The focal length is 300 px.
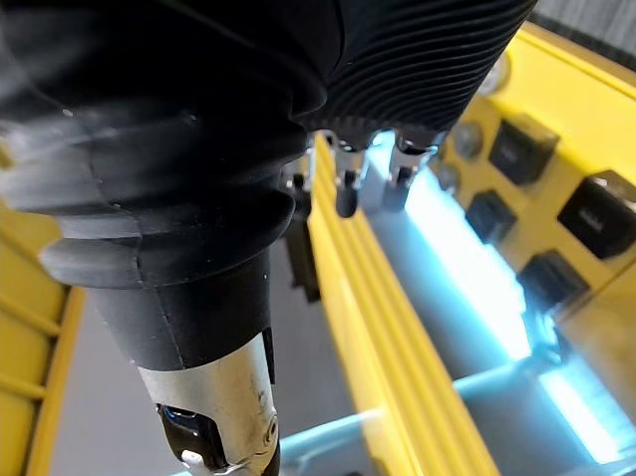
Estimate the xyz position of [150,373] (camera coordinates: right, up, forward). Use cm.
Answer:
(-4.2, -3.4, 7.3)

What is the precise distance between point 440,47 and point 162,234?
78 mm

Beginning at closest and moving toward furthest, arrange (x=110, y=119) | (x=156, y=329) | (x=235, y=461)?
(x=110, y=119), (x=156, y=329), (x=235, y=461)

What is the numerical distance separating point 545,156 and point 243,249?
63.1 centimetres

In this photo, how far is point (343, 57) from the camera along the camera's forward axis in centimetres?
7.3

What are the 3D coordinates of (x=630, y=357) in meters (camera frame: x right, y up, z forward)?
(0.493, -0.188, 0.469)

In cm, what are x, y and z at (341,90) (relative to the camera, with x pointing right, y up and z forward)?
(0.7, 4.3, 9.0)

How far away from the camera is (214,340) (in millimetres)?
71

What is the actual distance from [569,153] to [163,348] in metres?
0.622

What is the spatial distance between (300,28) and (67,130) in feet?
0.133

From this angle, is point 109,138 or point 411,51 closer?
point 109,138

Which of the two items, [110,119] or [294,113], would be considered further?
[294,113]

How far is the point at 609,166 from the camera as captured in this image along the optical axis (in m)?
0.437

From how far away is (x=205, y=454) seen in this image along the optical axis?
88mm

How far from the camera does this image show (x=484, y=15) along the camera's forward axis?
2.78 inches

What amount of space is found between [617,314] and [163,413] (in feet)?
2.135

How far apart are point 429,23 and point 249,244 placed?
0.064 m

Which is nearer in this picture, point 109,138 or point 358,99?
point 109,138

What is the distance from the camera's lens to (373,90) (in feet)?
0.297

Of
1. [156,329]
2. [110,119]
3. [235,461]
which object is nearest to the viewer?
[110,119]

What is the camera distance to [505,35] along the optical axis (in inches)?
2.96

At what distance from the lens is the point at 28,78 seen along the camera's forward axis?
3.9cm

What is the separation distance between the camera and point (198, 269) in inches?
2.24
